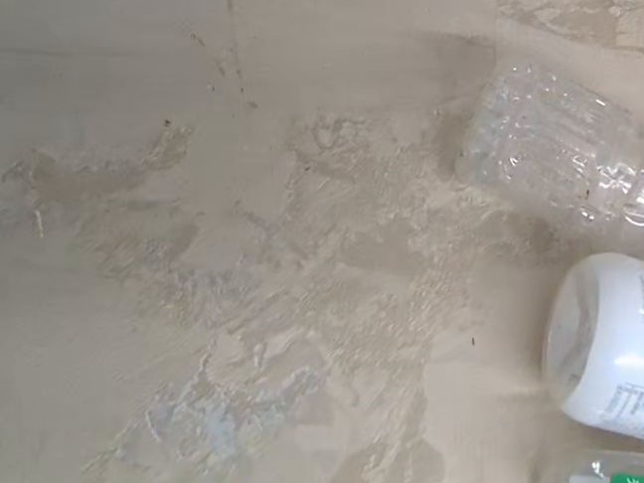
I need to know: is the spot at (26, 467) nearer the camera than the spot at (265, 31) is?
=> yes
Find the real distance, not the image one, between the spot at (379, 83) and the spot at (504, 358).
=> 14.2 cm
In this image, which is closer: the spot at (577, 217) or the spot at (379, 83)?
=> the spot at (577, 217)
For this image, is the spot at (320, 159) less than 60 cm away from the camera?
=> yes
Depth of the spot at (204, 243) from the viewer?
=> 32.0 cm
